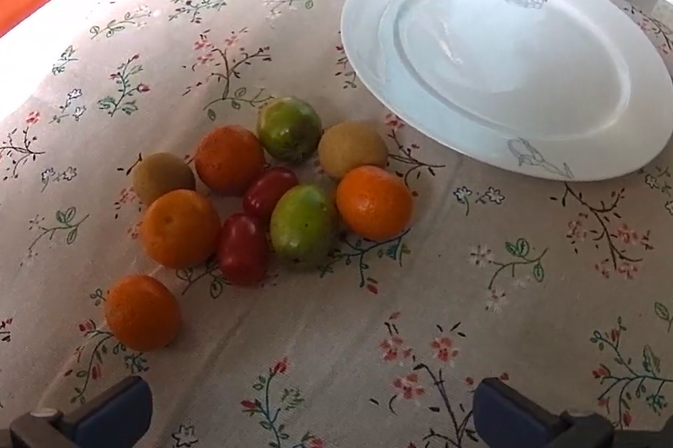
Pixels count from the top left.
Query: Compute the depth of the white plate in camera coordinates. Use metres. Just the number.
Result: 0.255
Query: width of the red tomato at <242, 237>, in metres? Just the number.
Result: 0.020
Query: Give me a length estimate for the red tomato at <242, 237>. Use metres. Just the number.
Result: 0.029
